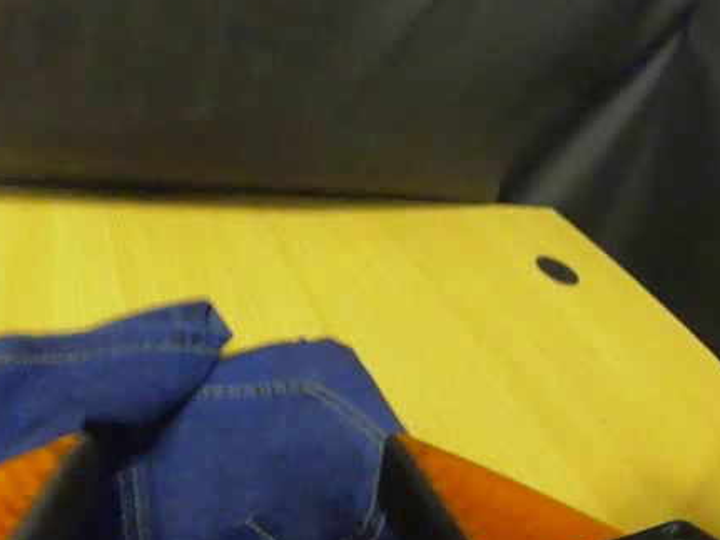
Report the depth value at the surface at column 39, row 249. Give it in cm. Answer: Roughly 33.4 centimetres from the viewpoint.
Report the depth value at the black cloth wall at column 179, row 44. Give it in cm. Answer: Roughly 32.1 centimetres from the viewpoint.
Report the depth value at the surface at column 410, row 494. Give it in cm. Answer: Roughly 12.5 centimetres from the viewpoint.
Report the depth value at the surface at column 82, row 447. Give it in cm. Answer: Roughly 13.0 centimetres from the viewpoint.
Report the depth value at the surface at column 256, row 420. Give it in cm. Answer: Roughly 23.7 centimetres from the viewpoint.
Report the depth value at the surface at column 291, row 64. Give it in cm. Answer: Roughly 36.8 centimetres from the viewpoint.
